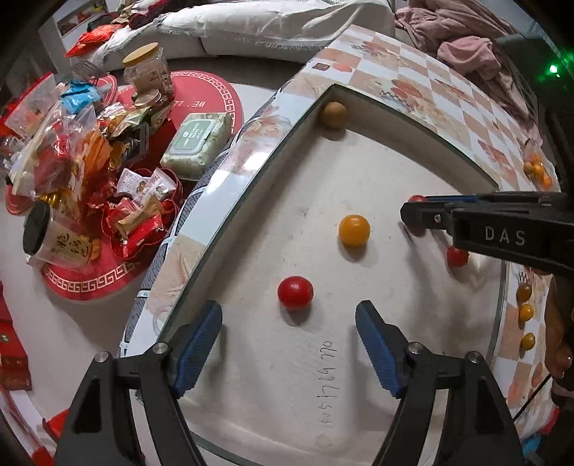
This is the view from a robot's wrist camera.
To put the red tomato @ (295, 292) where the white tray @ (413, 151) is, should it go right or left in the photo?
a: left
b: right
b
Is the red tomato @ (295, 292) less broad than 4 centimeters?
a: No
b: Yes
b
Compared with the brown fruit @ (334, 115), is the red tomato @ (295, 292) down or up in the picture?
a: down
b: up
a
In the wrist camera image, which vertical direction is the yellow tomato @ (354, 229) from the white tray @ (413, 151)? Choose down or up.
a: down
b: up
a
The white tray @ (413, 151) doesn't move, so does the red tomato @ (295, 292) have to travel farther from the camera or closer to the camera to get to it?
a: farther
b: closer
a
